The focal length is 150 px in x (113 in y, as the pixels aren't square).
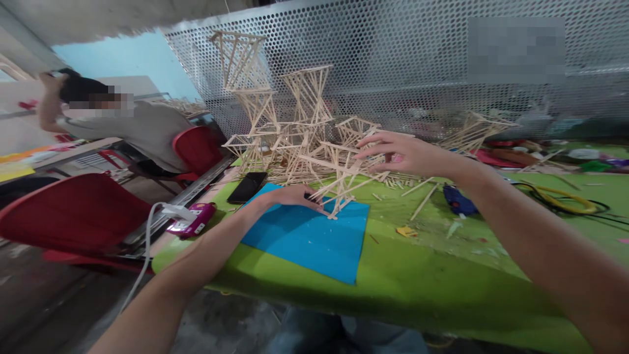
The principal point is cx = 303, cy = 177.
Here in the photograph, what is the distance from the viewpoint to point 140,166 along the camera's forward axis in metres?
1.414

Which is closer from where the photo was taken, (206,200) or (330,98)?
(206,200)

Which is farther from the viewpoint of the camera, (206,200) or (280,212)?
(206,200)

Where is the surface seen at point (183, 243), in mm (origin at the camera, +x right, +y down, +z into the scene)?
(-260, 191, 335)

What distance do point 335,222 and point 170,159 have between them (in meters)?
1.326

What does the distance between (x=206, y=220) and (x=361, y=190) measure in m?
0.411

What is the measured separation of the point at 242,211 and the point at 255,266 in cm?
13.5

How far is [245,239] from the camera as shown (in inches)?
12.82

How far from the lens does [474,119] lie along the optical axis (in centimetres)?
46.9

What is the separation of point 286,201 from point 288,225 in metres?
0.070

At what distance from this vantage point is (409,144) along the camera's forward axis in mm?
235

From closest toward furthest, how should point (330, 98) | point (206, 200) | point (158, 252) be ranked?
point (158, 252)
point (206, 200)
point (330, 98)

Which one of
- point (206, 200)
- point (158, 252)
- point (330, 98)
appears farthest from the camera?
point (330, 98)

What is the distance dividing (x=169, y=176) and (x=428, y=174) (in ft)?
5.712

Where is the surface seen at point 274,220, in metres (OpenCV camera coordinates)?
(-0.068, 0.135, 0.362)

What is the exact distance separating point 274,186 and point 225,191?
155 mm

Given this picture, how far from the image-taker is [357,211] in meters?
0.367

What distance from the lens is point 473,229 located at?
311 millimetres

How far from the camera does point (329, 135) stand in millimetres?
660

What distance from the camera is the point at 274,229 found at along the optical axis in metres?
0.343

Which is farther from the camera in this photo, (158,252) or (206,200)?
(206,200)

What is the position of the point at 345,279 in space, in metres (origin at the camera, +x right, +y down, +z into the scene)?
(0.067, 0.219, 0.250)

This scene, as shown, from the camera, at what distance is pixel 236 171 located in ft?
1.887
